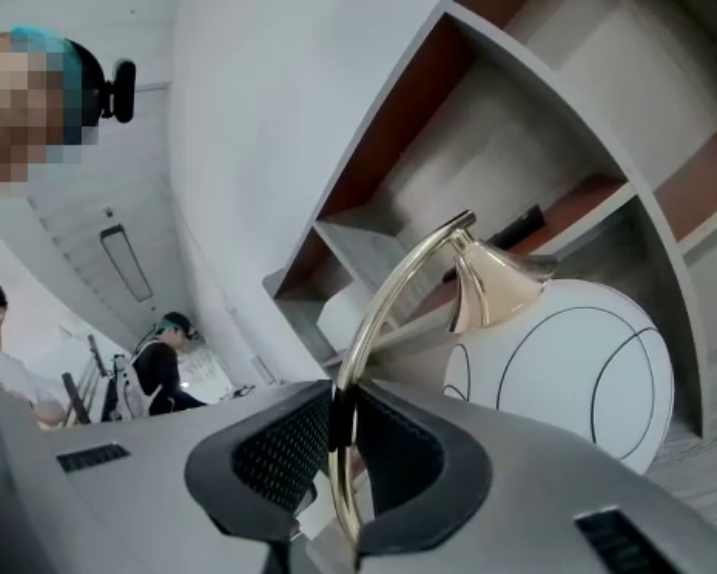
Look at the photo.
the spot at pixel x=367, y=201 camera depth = 41.8 centimeters
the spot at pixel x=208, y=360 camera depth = 367.6 centimeters
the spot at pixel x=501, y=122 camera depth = 23.3 centimeters
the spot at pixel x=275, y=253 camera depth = 75.0 centimeters
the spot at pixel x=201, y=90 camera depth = 64.6 centimeters
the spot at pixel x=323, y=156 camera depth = 43.9 centimeters
